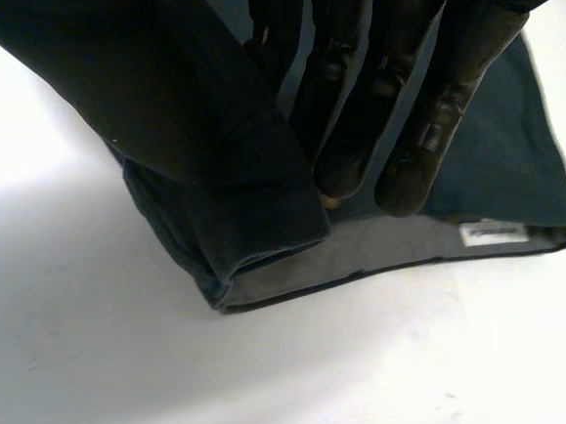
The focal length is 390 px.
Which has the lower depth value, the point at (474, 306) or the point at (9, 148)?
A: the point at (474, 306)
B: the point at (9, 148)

B

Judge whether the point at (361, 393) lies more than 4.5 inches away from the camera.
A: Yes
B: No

A

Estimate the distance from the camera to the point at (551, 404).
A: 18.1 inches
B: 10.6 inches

B

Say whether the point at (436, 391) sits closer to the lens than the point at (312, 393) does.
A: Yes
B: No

B

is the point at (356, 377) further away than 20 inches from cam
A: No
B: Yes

A

